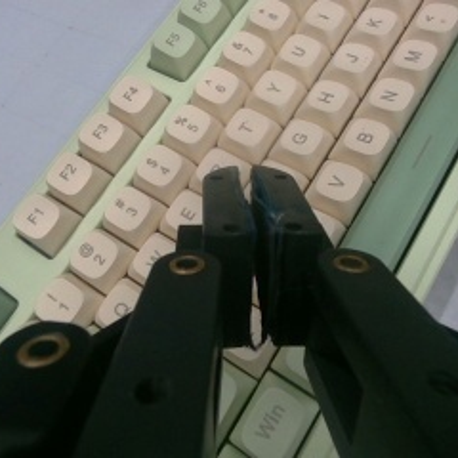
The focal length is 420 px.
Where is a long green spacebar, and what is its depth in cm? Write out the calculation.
Pixel: (378, 235)
Endpoints: (408, 130), (453, 155)
Span in pixels = √((453 - 408)² + (155 - 130)²) = 51 px
Physical span ≈ 1.6 cm
Distance = focal length × physical span / span in pixels = 420 × 1.6 / 51 = 13.2 cm
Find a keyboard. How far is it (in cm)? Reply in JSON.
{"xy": [361, 94], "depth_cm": 14.9}
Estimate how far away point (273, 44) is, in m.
0.160
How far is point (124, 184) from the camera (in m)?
0.153
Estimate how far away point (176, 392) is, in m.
0.052
